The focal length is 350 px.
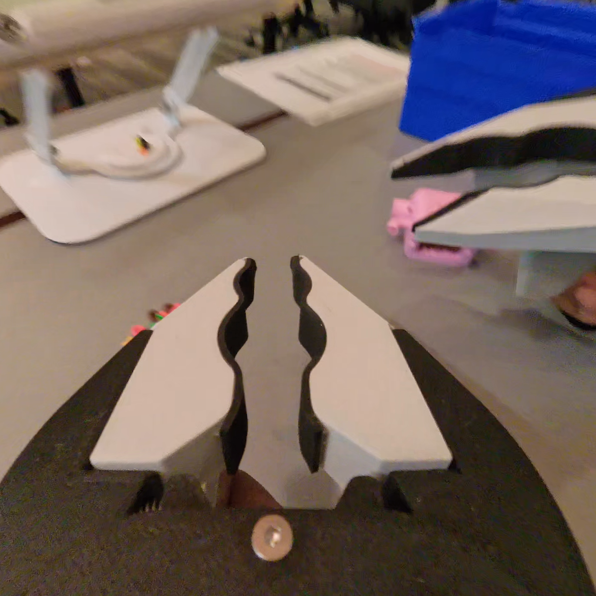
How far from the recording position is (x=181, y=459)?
0.207 ft

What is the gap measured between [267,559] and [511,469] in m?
0.05

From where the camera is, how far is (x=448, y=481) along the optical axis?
63mm

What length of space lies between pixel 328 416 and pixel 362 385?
0.01 m

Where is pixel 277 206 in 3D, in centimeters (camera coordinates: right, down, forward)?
(-2.0, -8.0, 31.1)

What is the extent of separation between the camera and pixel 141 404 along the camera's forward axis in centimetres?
7.2

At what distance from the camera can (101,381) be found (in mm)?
77

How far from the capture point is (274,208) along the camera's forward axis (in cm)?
30.9

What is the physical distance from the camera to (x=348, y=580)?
1.82 inches

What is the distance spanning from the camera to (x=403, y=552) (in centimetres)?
5.0

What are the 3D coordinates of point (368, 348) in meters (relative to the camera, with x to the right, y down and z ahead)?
(0.017, 0.013, 0.091)

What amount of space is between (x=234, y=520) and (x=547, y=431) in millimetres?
206

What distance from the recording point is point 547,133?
5.91 inches

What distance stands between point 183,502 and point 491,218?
0.12 metres

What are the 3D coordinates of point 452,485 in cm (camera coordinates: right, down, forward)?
(2.6, 3.3, 6.2)

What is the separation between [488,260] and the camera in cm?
28.2

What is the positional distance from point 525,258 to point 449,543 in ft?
0.41

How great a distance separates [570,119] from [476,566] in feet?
0.56
